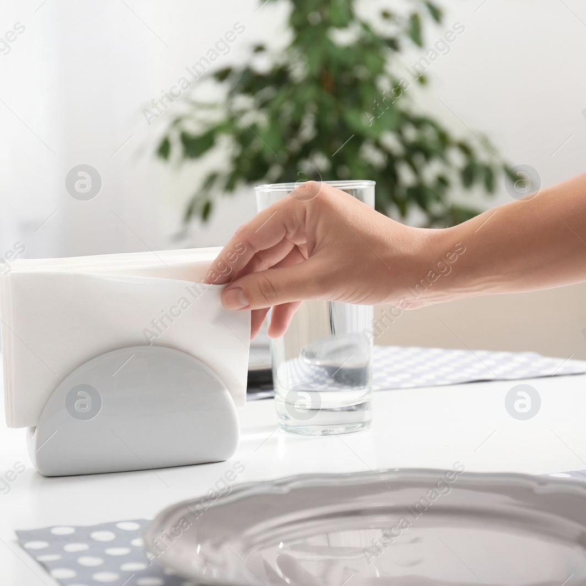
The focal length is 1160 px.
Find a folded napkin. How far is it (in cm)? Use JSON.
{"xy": [112, 320], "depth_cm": 72.9}
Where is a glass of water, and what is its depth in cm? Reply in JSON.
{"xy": [324, 351], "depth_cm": 78.7}
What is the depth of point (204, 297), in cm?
74.4
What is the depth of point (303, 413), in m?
0.795
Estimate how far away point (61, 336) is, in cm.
72.3
